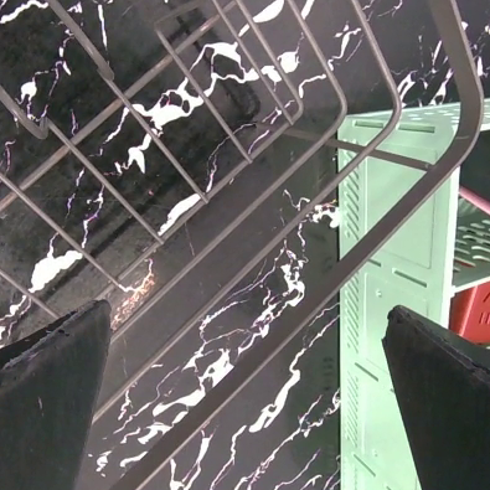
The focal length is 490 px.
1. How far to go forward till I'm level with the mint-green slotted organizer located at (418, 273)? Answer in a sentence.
The along-axis distance from the fingertips to the mint-green slotted organizer located at (418, 273) works out to 7.6 cm.
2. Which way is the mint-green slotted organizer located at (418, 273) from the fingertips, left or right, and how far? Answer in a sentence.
Relative to the jaws, the side-to-side position of the mint-green slotted organizer located at (418, 273) is 9.3 cm to the right.
